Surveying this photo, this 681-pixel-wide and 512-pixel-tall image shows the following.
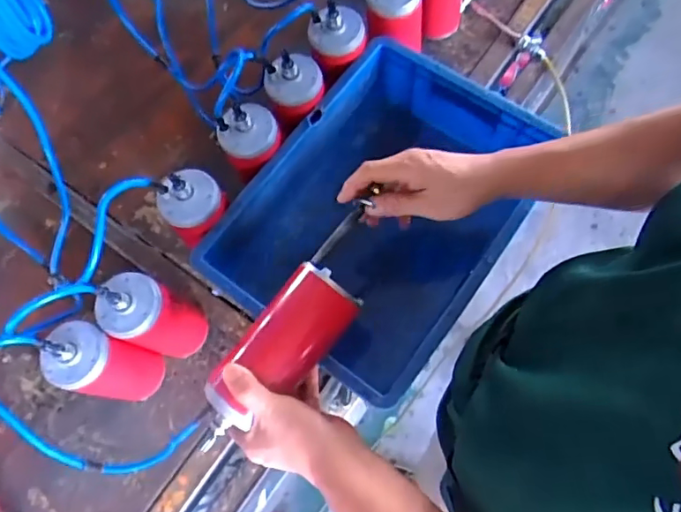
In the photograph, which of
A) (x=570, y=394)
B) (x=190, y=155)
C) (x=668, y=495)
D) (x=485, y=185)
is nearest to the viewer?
(x=668, y=495)

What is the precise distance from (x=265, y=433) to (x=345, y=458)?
0.265ft

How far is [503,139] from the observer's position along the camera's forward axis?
710 mm

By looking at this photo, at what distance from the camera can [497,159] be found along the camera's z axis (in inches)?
21.21

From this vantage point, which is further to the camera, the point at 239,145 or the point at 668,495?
the point at 239,145

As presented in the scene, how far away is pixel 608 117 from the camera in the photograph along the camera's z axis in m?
1.569

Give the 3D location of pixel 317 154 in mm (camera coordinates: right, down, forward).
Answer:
(-31, -137, 719)

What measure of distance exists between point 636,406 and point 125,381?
61.8 cm

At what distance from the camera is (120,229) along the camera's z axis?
32.23 inches

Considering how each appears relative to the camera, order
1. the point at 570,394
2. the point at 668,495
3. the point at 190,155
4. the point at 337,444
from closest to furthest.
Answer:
the point at 668,495, the point at 570,394, the point at 337,444, the point at 190,155

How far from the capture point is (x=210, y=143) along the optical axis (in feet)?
2.957

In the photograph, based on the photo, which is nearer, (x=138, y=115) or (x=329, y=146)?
(x=329, y=146)

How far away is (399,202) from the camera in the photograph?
1.805ft

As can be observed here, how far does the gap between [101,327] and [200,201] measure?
0.178 m

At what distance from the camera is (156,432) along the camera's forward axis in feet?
2.360

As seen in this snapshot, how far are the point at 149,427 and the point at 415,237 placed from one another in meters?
0.450

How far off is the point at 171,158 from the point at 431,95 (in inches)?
17.57

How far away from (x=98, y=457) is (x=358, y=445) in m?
0.419

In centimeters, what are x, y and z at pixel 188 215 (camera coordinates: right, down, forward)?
(-17.6, -4.6, 61.8)

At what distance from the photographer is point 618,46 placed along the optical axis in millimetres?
1678

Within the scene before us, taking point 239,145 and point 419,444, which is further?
point 419,444

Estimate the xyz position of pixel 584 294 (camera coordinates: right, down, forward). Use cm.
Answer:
(17.2, 2.7, 37.9)

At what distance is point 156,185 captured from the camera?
0.618 metres
